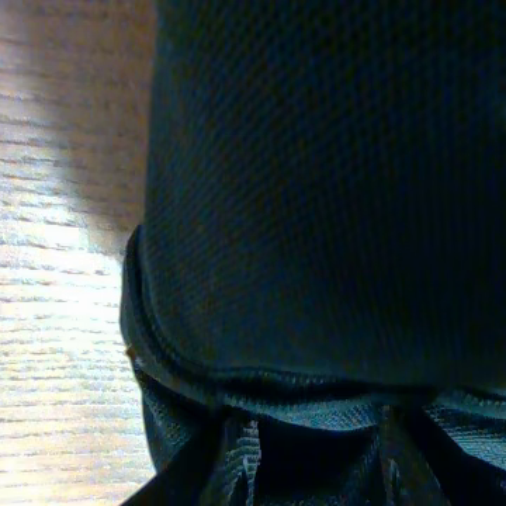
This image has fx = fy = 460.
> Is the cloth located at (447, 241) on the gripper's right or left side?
Pretty sure it's right.
